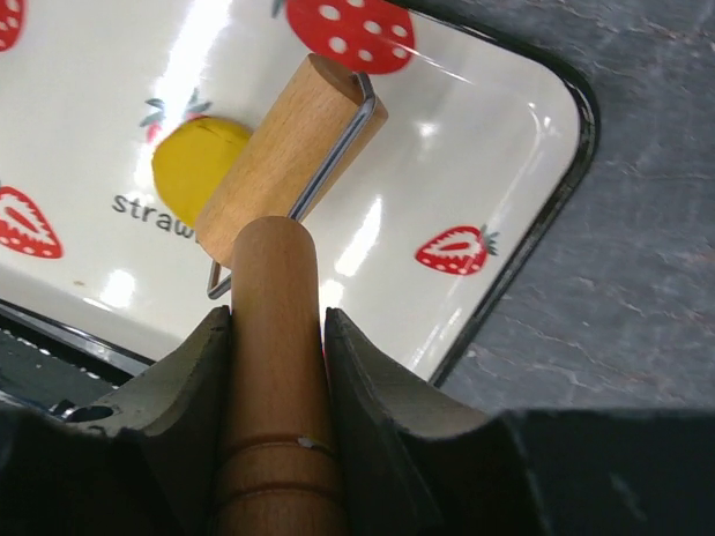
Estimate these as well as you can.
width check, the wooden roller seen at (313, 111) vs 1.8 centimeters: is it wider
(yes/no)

yes

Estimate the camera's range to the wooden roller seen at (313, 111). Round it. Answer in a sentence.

Its depth is about 18 centimeters.

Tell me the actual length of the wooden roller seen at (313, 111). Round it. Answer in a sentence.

My estimate is 9 centimeters.

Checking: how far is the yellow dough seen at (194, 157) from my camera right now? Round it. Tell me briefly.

Roughly 28 centimeters from the viewpoint.

